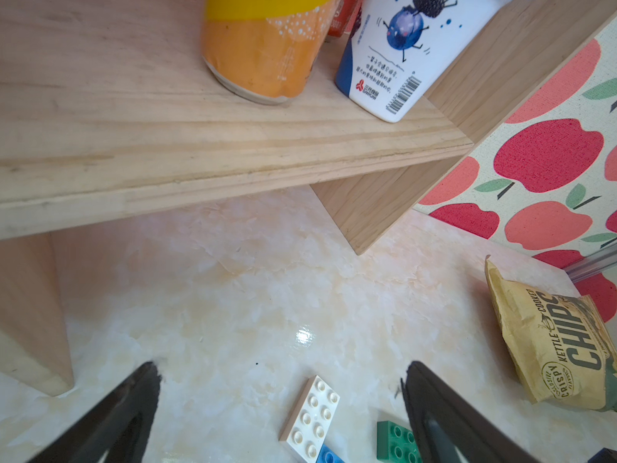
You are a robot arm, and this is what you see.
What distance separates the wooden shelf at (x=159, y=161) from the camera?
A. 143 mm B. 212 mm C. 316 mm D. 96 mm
D.
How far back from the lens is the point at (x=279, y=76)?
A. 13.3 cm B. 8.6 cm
A.
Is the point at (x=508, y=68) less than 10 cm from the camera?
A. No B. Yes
A.
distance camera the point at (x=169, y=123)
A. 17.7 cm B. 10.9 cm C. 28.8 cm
B.
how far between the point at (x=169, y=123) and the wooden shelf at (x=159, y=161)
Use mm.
24 mm.
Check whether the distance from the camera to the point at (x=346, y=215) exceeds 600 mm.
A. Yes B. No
B.
